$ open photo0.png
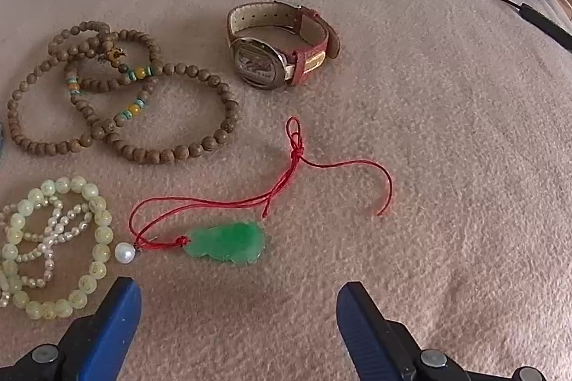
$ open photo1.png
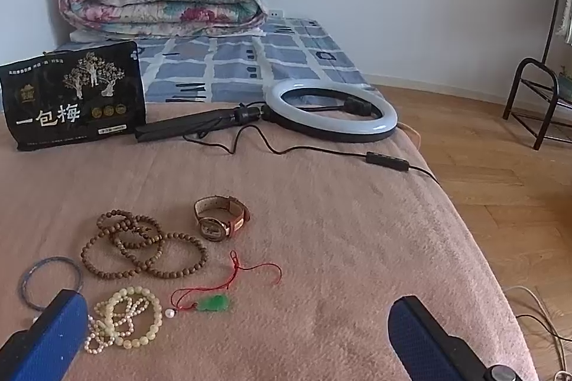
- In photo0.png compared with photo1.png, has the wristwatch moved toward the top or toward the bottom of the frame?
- Toward the top.
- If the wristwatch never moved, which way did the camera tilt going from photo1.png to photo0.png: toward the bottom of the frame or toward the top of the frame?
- Toward the bottom of the frame.
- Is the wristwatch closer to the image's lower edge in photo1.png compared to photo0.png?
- Yes.
